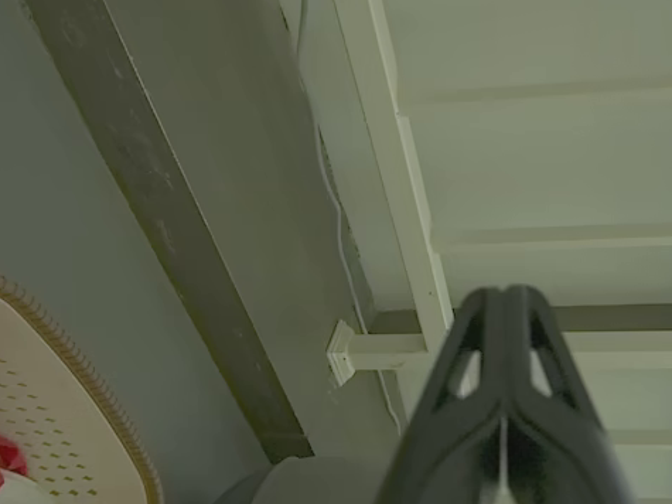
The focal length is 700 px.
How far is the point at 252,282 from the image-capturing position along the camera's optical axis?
0.858 m

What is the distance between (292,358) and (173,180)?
1.000 ft

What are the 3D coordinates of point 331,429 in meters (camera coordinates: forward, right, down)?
(1.044, -0.004, 0.263)

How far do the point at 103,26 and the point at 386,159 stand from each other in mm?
316

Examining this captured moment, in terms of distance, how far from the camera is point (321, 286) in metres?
1.035

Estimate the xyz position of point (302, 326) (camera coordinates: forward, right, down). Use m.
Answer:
(0.968, -0.042, 0.101)

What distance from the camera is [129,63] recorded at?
26.68 inches

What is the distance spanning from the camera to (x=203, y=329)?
876mm

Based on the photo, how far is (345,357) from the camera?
1.071 meters

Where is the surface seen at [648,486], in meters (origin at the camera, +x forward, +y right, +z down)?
(1.183, 0.571, 0.434)

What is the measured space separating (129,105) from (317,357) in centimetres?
45.7

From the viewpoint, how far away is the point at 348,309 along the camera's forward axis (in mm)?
1123

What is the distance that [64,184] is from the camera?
0.701m

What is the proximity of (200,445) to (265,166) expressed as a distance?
1.137 ft

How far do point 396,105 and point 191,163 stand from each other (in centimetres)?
22.6

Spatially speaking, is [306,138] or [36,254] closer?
[36,254]

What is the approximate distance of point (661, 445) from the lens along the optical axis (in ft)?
3.413

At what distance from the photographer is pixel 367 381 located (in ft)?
3.941

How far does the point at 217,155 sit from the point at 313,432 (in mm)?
414
